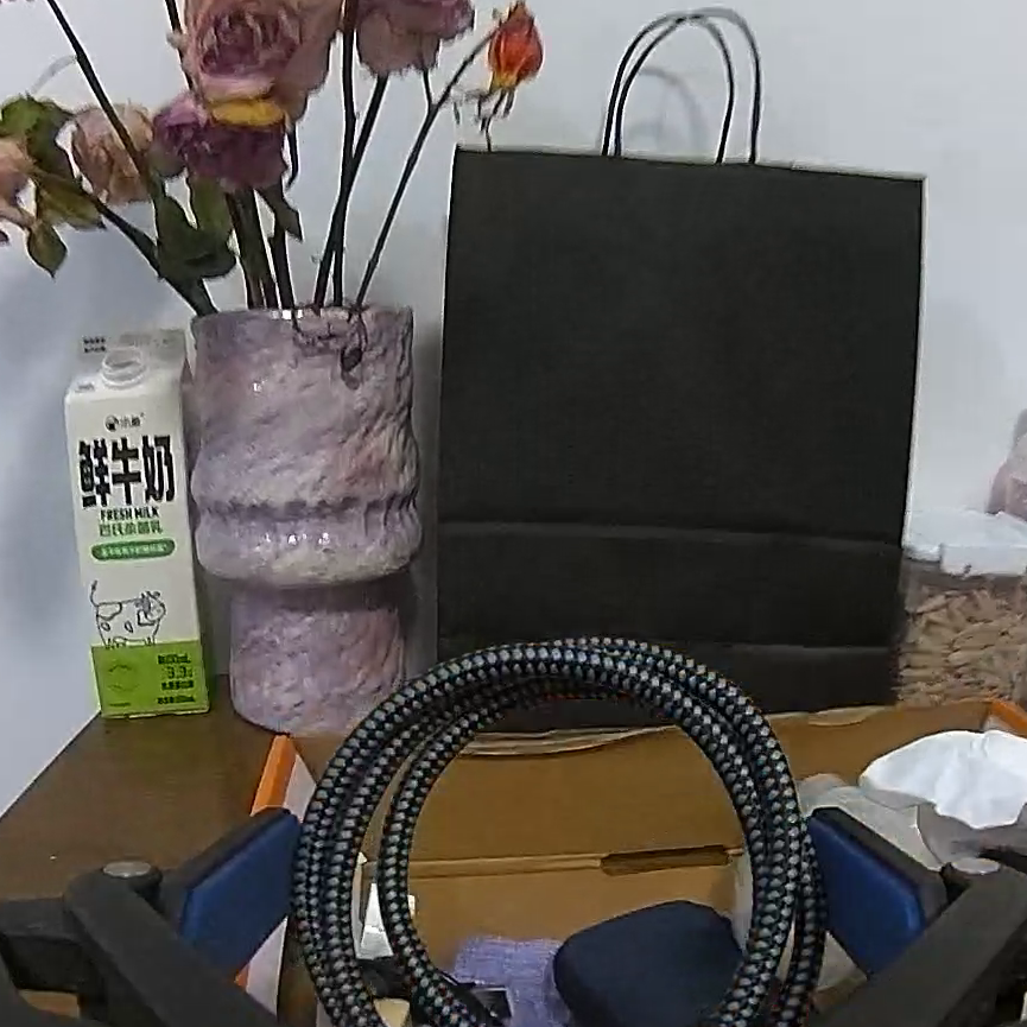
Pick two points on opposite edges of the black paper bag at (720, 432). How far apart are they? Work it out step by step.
Actual size ≈ 24.9 cm
Endpoints: (440, 416), (909, 444)
Apparent size = sqrt((909 - 440)^2 + (444 - 416)^2) = 470 px
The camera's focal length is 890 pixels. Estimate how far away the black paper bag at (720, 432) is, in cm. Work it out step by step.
Distance from the camera = focal length * actual size / apparent size = 890 * 24.9 / 470 = 47.2 cm
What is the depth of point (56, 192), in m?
0.359
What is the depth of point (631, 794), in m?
0.376
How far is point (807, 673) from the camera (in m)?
0.489
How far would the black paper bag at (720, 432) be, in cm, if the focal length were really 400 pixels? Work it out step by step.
Distance from the camera = focal length * actual size / apparent size = 400 * 24.9 / 470 = 21.2 cm
